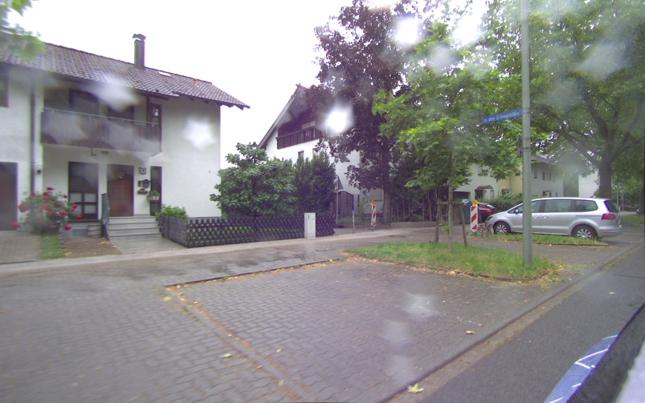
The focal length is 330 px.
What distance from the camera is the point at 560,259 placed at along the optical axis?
8.44 metres

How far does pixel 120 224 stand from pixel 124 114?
4.69 metres

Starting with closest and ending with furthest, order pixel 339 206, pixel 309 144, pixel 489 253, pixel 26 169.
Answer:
pixel 489 253, pixel 26 169, pixel 339 206, pixel 309 144

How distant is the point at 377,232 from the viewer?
49.9 feet

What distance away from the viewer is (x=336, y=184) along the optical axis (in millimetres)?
20417

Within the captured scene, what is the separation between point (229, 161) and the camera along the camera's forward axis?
546 inches

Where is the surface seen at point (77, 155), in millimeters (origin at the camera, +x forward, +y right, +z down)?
(12808, -9245, -1558)

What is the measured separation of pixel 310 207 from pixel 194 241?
12278mm

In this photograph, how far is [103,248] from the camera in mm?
10013

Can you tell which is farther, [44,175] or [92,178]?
[92,178]

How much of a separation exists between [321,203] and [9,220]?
14.6 meters

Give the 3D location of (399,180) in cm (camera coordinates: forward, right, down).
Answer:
(1691, 411, -84)

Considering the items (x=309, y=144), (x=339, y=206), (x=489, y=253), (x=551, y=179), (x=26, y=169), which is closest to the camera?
(x=489, y=253)

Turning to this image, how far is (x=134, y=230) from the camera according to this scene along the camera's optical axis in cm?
1235

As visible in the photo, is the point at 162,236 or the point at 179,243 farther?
the point at 162,236

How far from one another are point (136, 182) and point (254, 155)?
5.17 m

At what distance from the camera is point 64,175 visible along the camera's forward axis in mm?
12536

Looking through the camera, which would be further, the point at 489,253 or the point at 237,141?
the point at 237,141

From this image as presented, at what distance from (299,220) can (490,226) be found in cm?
792

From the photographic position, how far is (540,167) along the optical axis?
4454 cm

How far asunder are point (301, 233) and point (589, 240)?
34.0ft

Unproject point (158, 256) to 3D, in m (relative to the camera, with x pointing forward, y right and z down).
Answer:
(8.57, -4.11, 1.46)

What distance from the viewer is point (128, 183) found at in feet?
46.0
